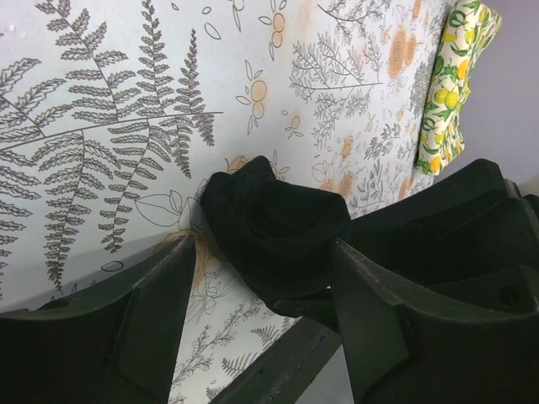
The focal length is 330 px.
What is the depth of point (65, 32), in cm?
9.7
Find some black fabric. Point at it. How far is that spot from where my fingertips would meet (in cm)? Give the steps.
Where the fingertips would meet: pixel (259, 245), depth ≈ 14.9 cm
Black fabric: pixel (274, 227), depth ≈ 16.2 cm
Forward = object depth − fingertip depth = 16.2 − 14.9 = 1.3 cm
Right of the fingertips ≈ 0.7 cm
Down from the fingertips ≈ -0.7 cm
Total distance = √(forward² + right² + down²) = √(1.3² + 0.7² + (-0.7)²) = 1.6 cm
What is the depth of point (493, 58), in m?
0.59
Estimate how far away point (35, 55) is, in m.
0.09
